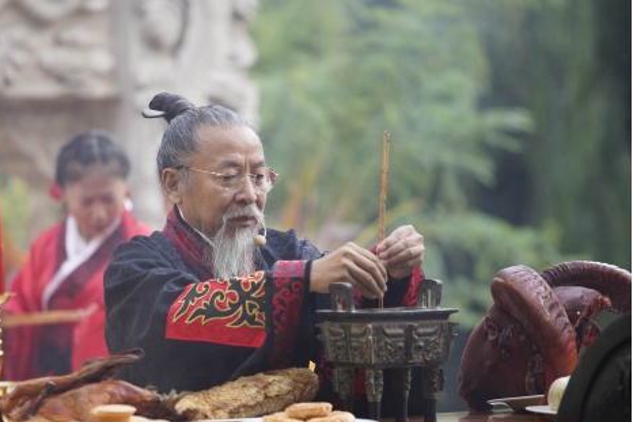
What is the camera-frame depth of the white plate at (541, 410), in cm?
459.4
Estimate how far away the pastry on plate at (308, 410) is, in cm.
445.3
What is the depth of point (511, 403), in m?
4.78
